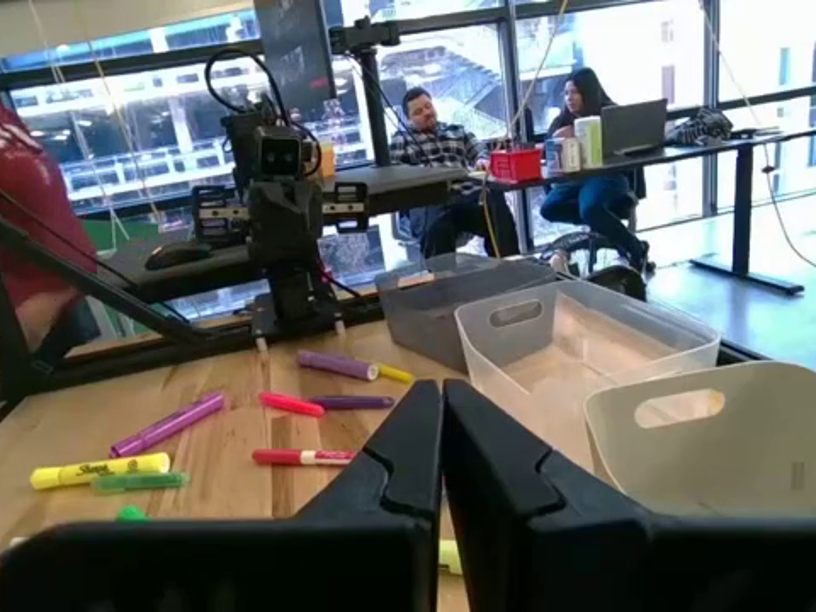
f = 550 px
Should the end effector go left or right so it's aligned with the white bin at (803,451)?
right
Should the end effector go left or right so it's aligned with the green marker at (116,483)?
left
Project the fingertip-to-green marker at (116,483) vector onto the approach axis: how long is it? No need to be exact.
about 28 centimetres
